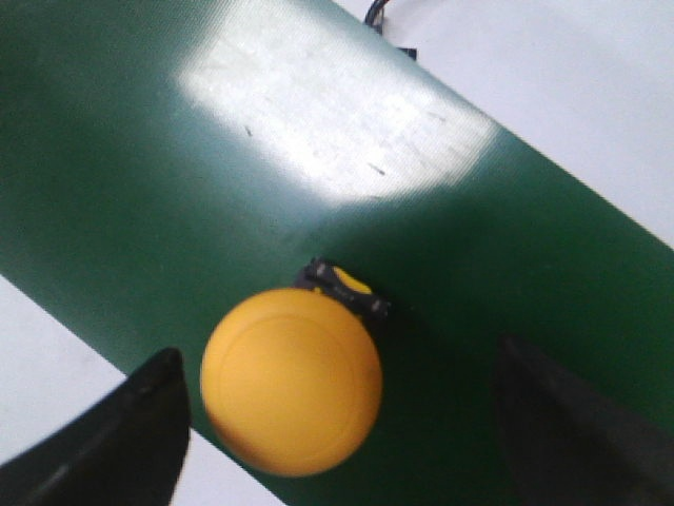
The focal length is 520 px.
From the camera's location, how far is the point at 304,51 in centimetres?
17.9

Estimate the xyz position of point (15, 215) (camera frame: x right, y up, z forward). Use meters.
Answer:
(-0.117, 0.009, 0.192)

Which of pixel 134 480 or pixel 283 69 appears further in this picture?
pixel 283 69

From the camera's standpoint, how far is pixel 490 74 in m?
0.242

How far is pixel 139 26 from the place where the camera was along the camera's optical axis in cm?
18.6

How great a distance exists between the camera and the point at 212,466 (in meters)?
0.261

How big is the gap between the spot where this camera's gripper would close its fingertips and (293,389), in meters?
0.020

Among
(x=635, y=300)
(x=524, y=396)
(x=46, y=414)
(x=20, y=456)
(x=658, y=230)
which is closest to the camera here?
(x=20, y=456)

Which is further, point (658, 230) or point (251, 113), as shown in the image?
point (658, 230)

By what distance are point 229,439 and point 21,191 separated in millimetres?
141

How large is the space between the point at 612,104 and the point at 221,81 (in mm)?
174

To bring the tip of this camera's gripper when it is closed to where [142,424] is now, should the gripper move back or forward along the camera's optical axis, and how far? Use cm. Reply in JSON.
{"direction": "back", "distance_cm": 2.7}

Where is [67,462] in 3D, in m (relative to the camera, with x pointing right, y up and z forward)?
(-0.037, -0.030, 0.072)

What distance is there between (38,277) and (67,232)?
2.0cm

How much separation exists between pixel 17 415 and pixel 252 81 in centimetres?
21.8

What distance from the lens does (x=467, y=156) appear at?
0.174 m

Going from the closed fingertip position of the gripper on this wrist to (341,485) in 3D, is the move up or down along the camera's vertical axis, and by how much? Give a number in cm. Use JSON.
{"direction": "down", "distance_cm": 5.3}

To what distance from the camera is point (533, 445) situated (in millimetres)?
95

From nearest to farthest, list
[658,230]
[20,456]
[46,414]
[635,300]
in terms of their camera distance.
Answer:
[20,456], [635,300], [658,230], [46,414]

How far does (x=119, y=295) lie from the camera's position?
0.617ft

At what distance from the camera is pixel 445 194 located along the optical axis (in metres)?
0.175

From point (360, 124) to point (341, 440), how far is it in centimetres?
11.0

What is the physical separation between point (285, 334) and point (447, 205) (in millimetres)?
92

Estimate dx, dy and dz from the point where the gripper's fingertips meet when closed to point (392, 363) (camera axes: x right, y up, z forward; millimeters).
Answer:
(17, -10, 62)

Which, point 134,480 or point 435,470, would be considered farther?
point 435,470

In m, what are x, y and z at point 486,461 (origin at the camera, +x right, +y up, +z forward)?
(0.051, -0.074, 0.177)

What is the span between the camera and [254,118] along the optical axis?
18.1cm
